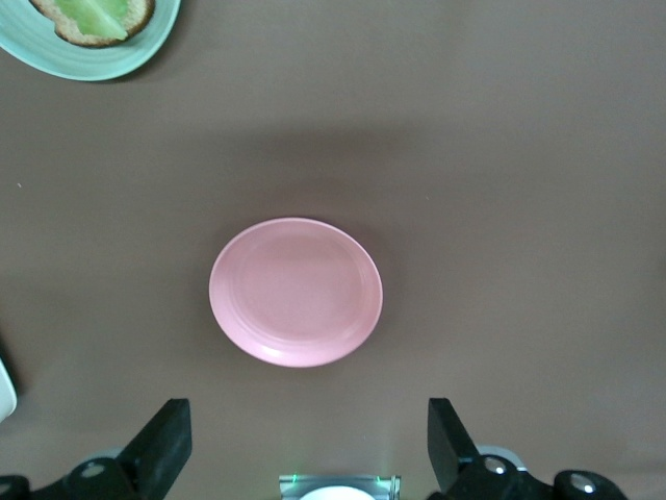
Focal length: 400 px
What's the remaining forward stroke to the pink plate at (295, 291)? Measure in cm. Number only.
32.2
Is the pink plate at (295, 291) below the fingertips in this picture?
no
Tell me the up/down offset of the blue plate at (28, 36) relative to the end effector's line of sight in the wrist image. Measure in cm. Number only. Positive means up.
23.8
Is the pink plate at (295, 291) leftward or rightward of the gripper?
left
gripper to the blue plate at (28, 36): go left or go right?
left
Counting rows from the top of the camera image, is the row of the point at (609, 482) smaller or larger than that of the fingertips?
larger
